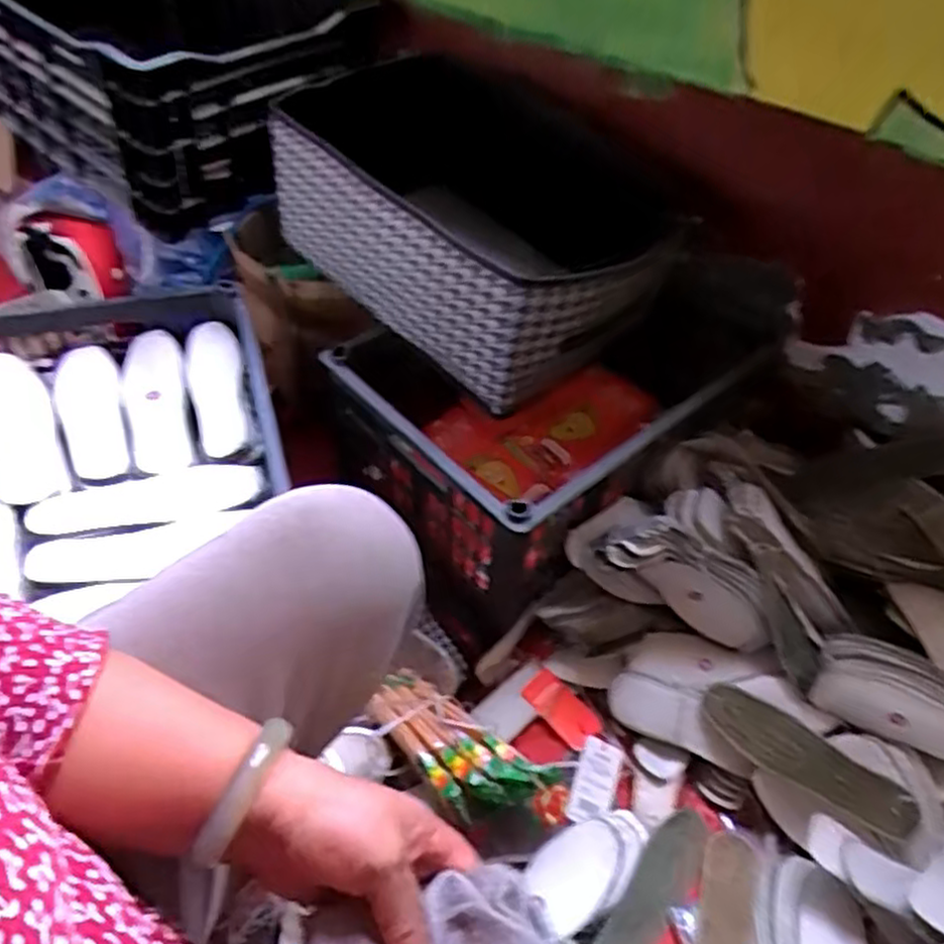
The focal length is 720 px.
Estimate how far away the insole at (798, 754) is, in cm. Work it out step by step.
Edge pixels: (703, 700), (918, 825)
Real span ≈ 25.9 cm
Apparent span = sqrt((918 - 703)^2 + (825 - 700)^2) = 249 px
Distance = focal length * real span / apparent span = 720 * 25.9 / 249 = 74.9 cm
